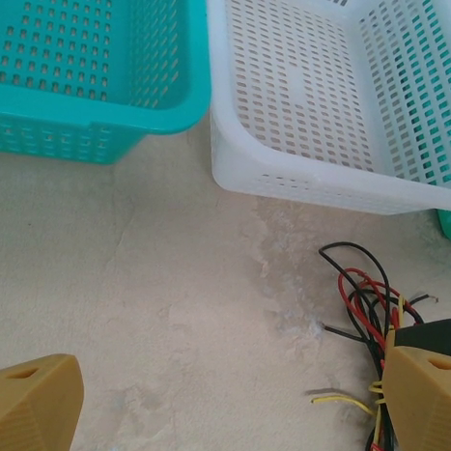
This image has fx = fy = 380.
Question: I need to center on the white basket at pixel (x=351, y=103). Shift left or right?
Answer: right

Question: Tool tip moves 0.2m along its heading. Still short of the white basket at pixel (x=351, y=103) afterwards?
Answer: yes

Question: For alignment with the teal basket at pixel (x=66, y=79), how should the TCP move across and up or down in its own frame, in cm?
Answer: 12.8cm left and 4.9cm up

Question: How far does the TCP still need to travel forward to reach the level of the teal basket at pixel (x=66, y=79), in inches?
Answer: 9.7in

